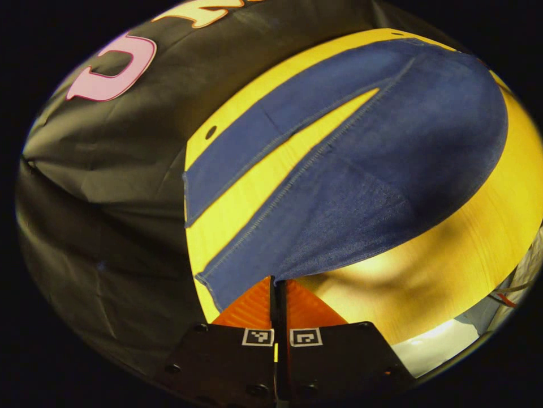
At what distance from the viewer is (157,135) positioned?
52.6 centimetres

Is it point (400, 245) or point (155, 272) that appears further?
point (155, 272)

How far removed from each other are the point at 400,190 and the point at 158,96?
2.193ft

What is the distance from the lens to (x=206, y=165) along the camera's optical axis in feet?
1.500

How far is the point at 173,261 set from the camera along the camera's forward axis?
684 millimetres

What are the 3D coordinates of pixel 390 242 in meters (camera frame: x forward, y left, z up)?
(0.156, -0.124, -0.045)

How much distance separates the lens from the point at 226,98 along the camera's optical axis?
544 millimetres

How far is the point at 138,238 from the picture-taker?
629 millimetres

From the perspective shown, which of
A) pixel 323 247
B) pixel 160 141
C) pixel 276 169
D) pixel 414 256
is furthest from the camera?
pixel 160 141

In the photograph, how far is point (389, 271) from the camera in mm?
147

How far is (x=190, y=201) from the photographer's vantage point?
44.8cm

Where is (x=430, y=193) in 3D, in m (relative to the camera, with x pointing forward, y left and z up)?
(0.139, -0.171, 0.014)

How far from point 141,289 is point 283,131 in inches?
29.24

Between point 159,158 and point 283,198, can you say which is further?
point 159,158

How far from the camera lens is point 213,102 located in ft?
1.746

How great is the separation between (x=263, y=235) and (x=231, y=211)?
0.100m

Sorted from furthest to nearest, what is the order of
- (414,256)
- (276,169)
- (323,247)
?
(276,169), (323,247), (414,256)

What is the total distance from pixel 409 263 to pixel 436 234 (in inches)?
1.82

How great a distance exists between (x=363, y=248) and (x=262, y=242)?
143 millimetres

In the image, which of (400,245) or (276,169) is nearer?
(400,245)

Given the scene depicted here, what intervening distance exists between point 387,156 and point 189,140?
68.7 centimetres

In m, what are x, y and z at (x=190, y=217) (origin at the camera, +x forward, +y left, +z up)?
(0.423, 0.205, -0.037)

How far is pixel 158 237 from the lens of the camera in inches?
28.01
